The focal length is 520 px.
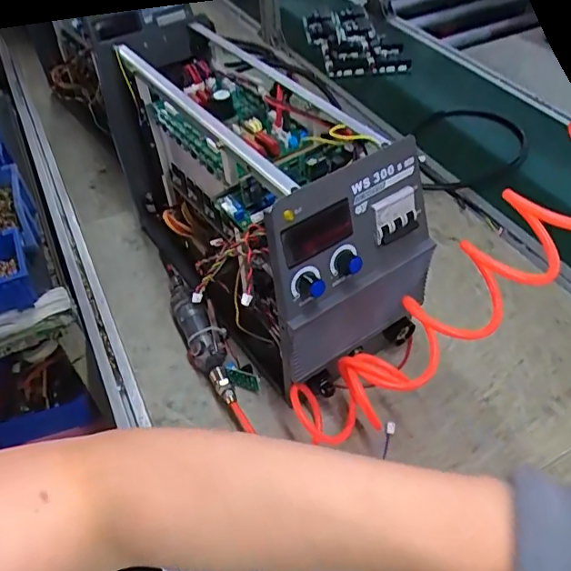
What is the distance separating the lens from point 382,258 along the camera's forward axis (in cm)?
54.6

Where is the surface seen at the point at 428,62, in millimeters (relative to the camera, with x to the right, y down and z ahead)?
(338, -527, 1223)

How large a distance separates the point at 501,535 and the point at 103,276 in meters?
0.73

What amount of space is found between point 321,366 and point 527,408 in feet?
0.88

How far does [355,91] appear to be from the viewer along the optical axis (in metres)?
1.21

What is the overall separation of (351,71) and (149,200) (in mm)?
637

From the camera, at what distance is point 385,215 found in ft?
1.72

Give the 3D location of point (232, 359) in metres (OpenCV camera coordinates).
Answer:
(-0.069, 0.097, 0.677)

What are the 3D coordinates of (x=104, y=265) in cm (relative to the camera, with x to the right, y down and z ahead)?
(-29.3, -3.3, 83.8)

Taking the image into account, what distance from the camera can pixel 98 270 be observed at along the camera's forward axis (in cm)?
83.6

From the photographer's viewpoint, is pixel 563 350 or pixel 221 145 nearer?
pixel 221 145

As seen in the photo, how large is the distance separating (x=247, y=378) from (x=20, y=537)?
446 mm

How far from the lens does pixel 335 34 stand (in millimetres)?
1307

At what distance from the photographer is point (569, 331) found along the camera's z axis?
2.335 feet

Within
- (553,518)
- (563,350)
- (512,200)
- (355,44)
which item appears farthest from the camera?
(355,44)

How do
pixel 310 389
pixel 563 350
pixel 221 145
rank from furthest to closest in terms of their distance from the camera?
1. pixel 563 350
2. pixel 310 389
3. pixel 221 145

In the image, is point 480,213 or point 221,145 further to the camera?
point 480,213

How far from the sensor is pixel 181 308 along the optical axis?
0.73 m

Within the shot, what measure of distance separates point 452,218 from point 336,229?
17.33 inches

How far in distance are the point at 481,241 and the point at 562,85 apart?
21.10 inches

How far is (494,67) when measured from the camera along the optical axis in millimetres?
1167

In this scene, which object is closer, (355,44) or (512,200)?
(512,200)

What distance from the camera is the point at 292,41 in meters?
1.31
